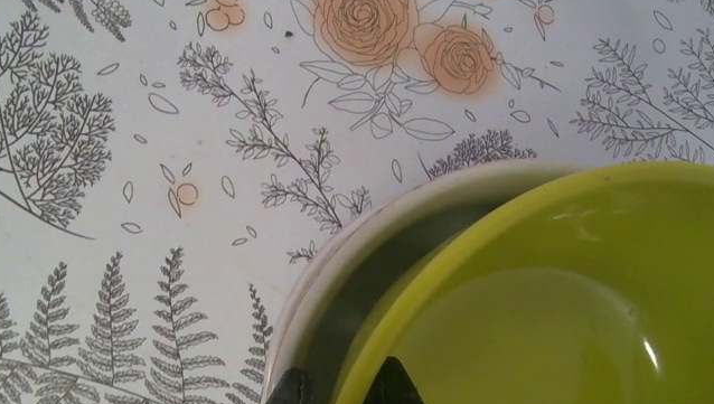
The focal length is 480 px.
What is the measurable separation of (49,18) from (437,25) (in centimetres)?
13.8

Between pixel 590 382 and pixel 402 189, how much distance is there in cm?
8.8

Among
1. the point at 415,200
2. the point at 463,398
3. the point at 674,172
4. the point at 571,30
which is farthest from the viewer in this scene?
the point at 571,30

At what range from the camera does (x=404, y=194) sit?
0.595 feet

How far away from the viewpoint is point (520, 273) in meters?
0.15

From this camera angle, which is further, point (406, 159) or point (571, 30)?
point (571, 30)

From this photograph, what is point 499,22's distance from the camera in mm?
199

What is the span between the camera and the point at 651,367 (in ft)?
0.49

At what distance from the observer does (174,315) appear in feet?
0.52

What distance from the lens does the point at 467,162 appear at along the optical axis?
0.19 metres

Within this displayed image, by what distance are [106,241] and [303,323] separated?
7.3 cm

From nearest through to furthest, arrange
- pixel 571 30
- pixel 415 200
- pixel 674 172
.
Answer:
pixel 674 172, pixel 415 200, pixel 571 30

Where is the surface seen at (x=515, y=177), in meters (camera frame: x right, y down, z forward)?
(0.061, -0.009, 0.191)

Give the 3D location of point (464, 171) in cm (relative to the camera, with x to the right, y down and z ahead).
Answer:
(4.0, -1.1, 18.6)

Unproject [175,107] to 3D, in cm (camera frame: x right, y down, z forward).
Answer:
(-6.3, -3.3, 16.3)

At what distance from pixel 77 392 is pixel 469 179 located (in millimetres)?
157

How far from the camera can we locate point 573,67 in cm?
20.7

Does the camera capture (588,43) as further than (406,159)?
Yes

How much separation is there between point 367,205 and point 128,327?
0.310 feet

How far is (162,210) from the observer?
0.16 metres

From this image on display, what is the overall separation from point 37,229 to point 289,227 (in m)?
0.08

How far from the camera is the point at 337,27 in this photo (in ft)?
0.59

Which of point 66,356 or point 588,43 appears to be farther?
point 588,43
